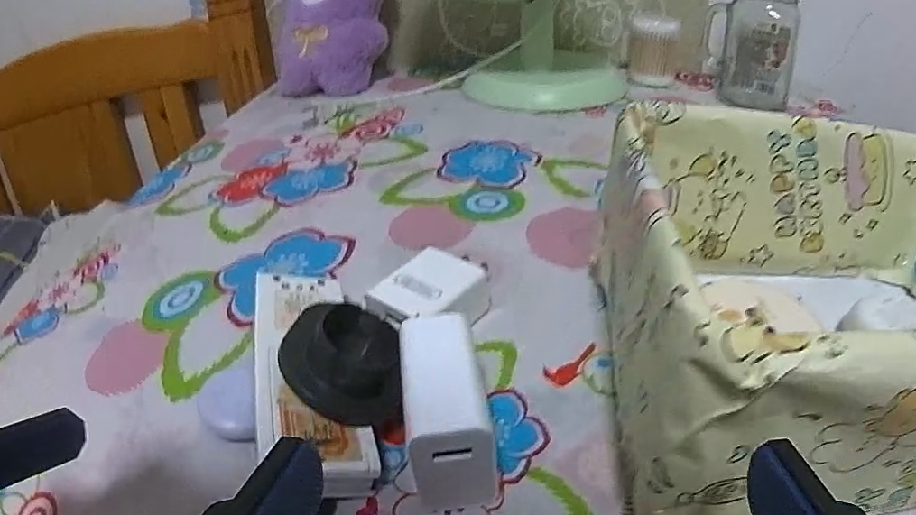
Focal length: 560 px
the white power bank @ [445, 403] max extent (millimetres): 69
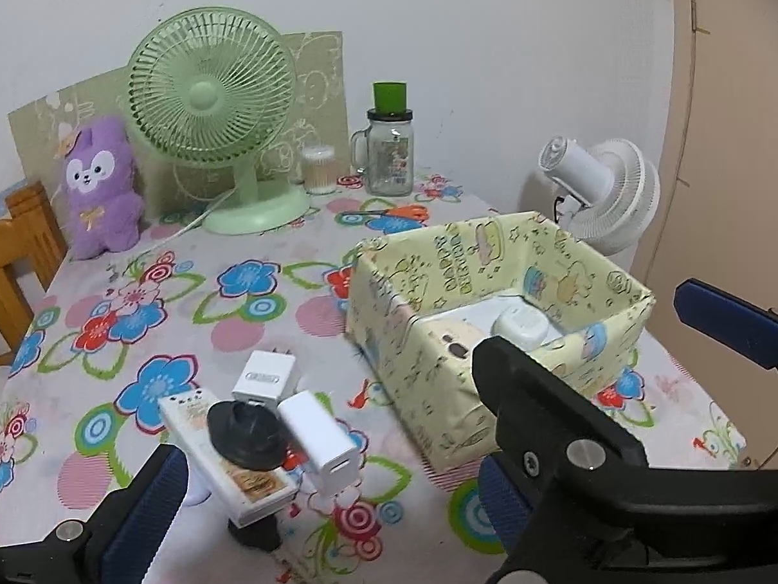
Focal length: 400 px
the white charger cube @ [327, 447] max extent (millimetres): 68
